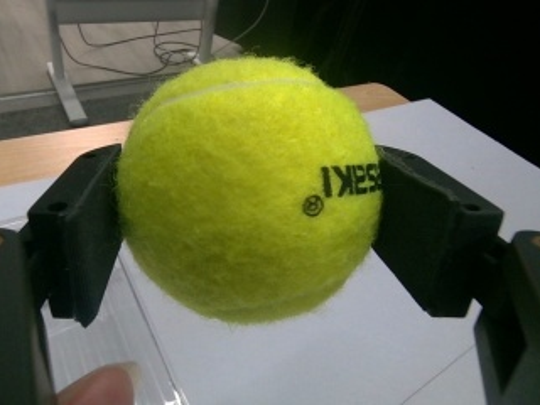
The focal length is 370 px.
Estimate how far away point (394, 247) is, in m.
0.095
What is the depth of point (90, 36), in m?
2.119
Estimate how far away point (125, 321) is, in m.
0.254
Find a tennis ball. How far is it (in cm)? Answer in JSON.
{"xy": [248, 196], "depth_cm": 7.8}
